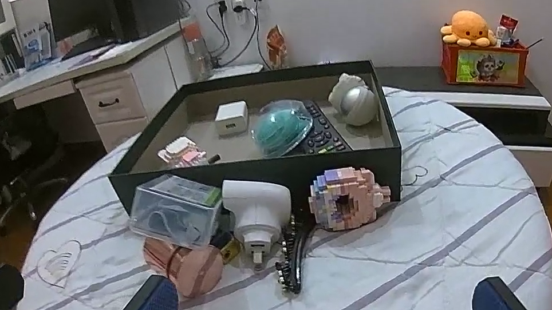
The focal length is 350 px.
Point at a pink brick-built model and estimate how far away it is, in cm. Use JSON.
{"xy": [346, 197], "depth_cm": 27.8}
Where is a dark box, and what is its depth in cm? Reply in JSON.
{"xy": [187, 115], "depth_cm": 49.2}
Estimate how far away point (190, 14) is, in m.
1.44
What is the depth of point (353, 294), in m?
0.24
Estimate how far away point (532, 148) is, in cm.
112.7
